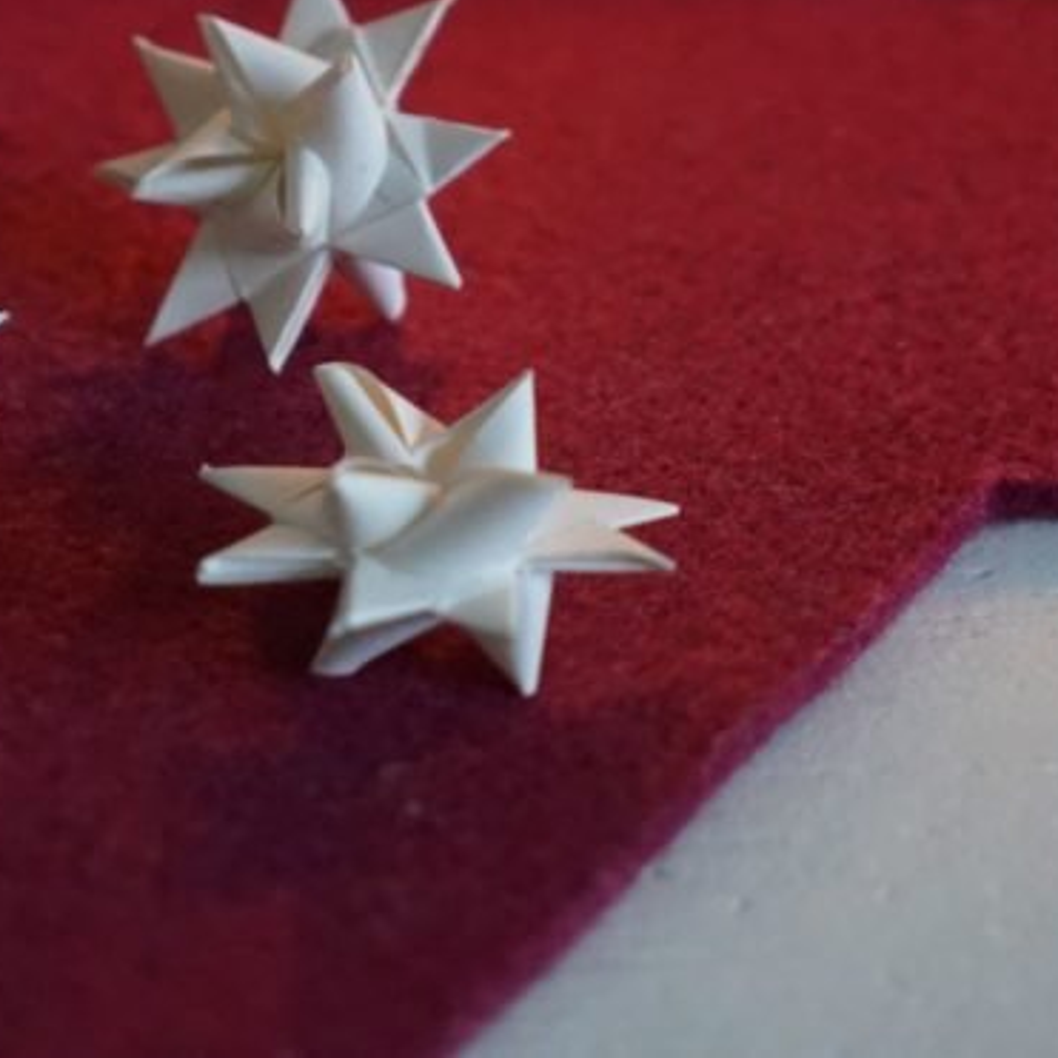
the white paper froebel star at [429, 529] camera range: 28.2 in
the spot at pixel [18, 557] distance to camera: 29.1 in
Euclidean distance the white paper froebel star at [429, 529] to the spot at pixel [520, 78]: 5.2 in
